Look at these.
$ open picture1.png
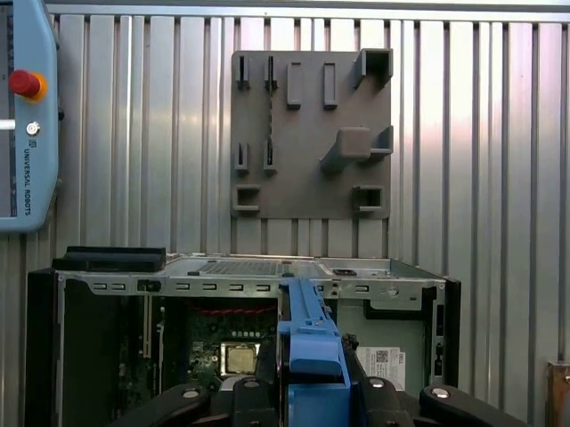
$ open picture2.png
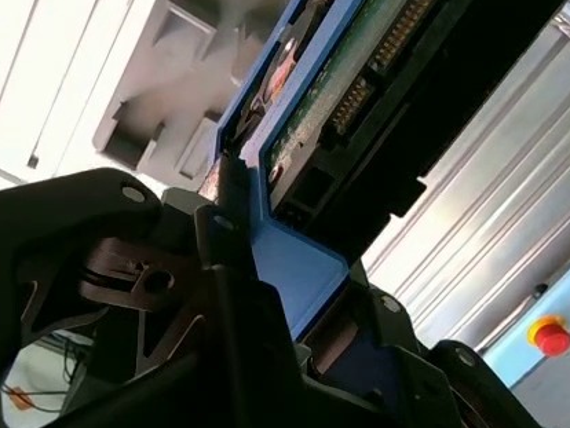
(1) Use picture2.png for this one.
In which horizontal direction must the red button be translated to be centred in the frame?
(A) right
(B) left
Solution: B
